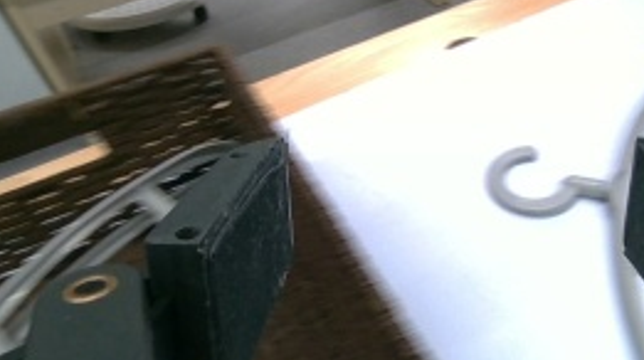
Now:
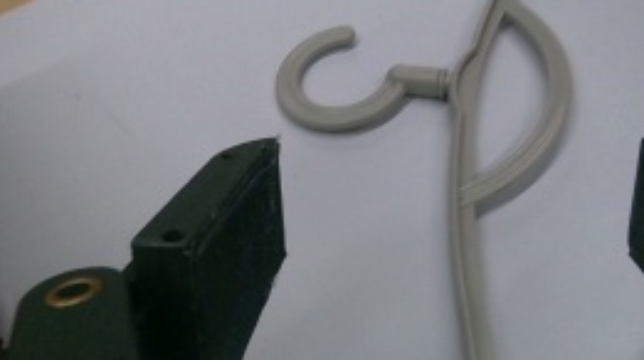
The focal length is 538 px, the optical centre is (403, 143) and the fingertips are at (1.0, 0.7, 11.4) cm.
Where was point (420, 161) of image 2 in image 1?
[593, 239]
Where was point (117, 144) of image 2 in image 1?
[382, 209]
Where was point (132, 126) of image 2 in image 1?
[389, 199]
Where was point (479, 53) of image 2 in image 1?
[626, 169]
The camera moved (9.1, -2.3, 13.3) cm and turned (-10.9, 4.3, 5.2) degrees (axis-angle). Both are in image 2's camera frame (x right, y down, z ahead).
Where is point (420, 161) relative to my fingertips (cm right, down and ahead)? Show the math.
Match in image 1: (593, 239)
Lens distortion: small
With the camera's turn undone = (593, 239) rotated by (10.9, -4.3, -5.2) degrees = (550, 120)
Disparity in x = 550 − 420 = 130 px
Pixels from centre = 550 − 403 = 147 px
Depth = (focal length × move right − pixels from centre × move ahead) / disparity = (538 × 9.1 − 147 × 13.3) / 130 = (4895.8 − 1955.1) / 130 = 2940.7 / 130 = 22.6 cm
Right of the camera = (x − centre x) × depth / focal length = (420 − 403) × 22.6 / 538 = 0.7 cm
Down from the camera = (y − centre y) × depth / focal length = (161 − 143) × 22.6 / 538 = 0.8 cm
Offset = (right, down, depth) − fingertips = (0.7, 0.8, 22.6) − (1.0, 0.7, 11.4) = (-0.3, 0.1, 11.2) cm
Between the fingers? no
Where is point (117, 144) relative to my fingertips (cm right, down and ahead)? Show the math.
Match in image 1: (382, 209)
Lens distortion: small
With the camera's turn undone = (382, 209) rotated by (10.9, -4.3, -5.2) degrees = (343, 110)
Disparity in x = 343 − 117 = 226 px
Pixels from centre = 343 − 403 = -60 px
Depth = (focal length × move right − pixels from centre × move ahead) / disparity = (538 × 9.1 − (-60) × 13.3) / 226 = (4895.8 − (-798)) / 226 = 5693.8 / 226 = 25.2 cm
Right of the camera = (x − centre x) × depth / focal length = (117 − 403) × 25.2 / 538 = -13.4 cm
Down from the camera = (y − centre y) × depth / focal length = (144 − 143) × 25.2 / 538 = 0.0 cm
Offset = (right, down, depth) − fingertips = (-13.4, 0.0, 25.2) − (1.0, 0.7, 11.4) = (-14.4, -0.7, 13.8) cm
Between the fingers? no
